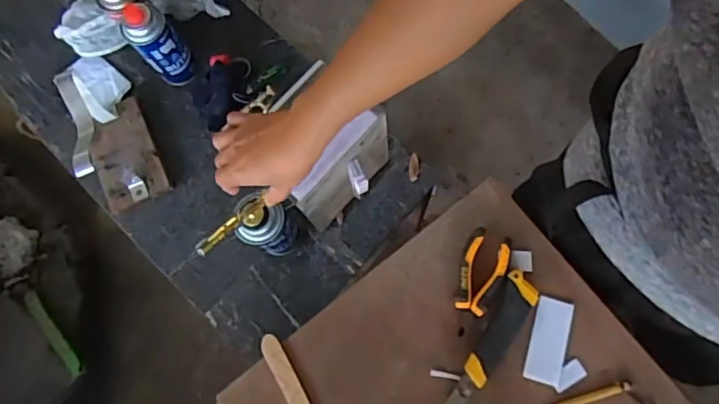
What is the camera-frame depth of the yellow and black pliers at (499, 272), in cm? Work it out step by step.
Edge pixels: (507, 240), (474, 318)
Actual size parallel to the image plane ≈ 9.9 cm
Size in pixels = √((507 − 474)² + (318 − 240)²) = 85 px
Focal length ≈ 550 px
Distance = focal length × actual size / size in pixels = 550 × 9.9 / 85 = 64.1 cm
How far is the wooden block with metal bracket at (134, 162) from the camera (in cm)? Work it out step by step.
Edge pixels: (123, 101), (160, 195)
Actual size parallel to the image plane ≈ 16.8 cm
Size in pixels = √((160 − 123)² + (195 − 101)²) = 101 px
Distance = focal length × actual size / size in pixels = 550 × 16.8 / 101 = 91.5 cm
